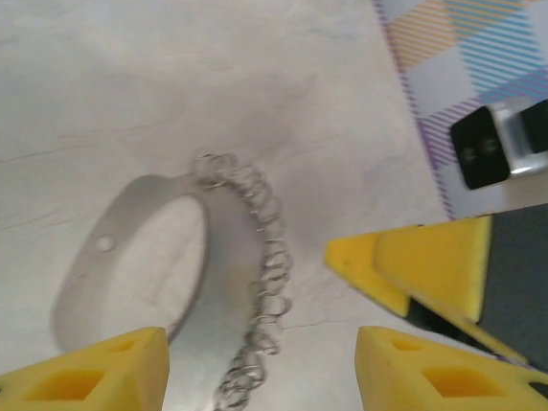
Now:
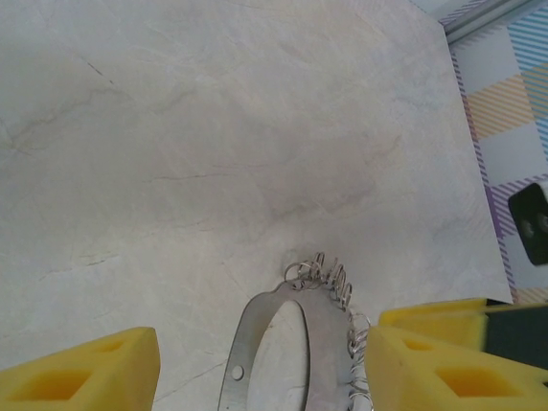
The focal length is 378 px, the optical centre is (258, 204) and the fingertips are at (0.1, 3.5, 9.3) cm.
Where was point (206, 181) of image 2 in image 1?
[51, 159]
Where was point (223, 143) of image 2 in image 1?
[73, 105]
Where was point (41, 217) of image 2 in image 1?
out of view
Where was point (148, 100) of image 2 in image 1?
out of view
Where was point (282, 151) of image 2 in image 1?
[163, 107]
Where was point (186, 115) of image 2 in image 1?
[5, 72]
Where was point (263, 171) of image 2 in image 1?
[139, 135]
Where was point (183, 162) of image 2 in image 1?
[10, 137]
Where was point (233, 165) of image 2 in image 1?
[92, 132]
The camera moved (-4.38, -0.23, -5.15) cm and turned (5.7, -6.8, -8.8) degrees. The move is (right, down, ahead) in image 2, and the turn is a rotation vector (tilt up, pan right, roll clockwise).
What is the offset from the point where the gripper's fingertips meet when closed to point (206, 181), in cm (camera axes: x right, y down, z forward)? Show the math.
Same point in image 1: (51, 159)
Lens distortion: small
With the camera's turn undone = (51, 159) rotated by (-5.7, 6.8, 8.8) degrees = (113, 172)
Disparity in x = 113 − 206 = -93 px
Pixels from centre = 113 − 258 = -145 px
Depth = (focal length × move right − pixels from centre × move ahead) ÷ disparity = (378 × (-4.38) − (-145) × (-5.15)) ÷ (-93) = (-1655.64 − 746.75) ÷ (-93) = -2402.39 ÷ (-93) = 25.8 cm
Right of the camera = (x − centre x) × depth ÷ focal length = (206 − 258) × 25.8 ÷ 378 = -3.5 cm
Down from the camera = (y − centre y) × depth ÷ focal length = (181 − 204) × 25.8 ÷ 378 = -1.6 cm
Offset = (right, down, depth) − fingertips = (-3.5, -1.6, 25.8) − (0.1, 3.5, 9.3) = (-3.6, -5.1, 16.5) cm
Between the fingers? no
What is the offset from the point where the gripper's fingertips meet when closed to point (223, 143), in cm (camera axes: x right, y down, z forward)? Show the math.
Same point in image 1: (73, 105)
Lens distortion: small
With the camera's turn undone = (73, 105) rotated by (-5.7, 6.8, 8.8) degrees = (142, 126)
Disparity in x = 142 − 223 = -81 px
Pixels from centre = 142 − 258 = -116 px
Depth = (focal length × move right − pixels from centre × move ahead) ÷ disparity = (378 × (-4.38) − (-116) × (-5.15)) ÷ (-81) = (-1655.64 − 597.4) ÷ (-81) = -2253.04 ÷ (-81) = 27.8 cm
Right of the camera = (x − centre x) × depth ÷ focal length = (223 − 258) × 27.8 ÷ 378 = -2.6 cm
Down from the camera = (y − centre y) × depth ÷ focal length = (143 − 204) × 27.8 ÷ 378 = -4.5 cm
Offset = (right, down, depth) − fingertips = (-2.6, -4.5, 27.8) − (0.1, 3.5, 9.3) = (-2.7, -8.0, 18.5) cm
Between the fingers? no
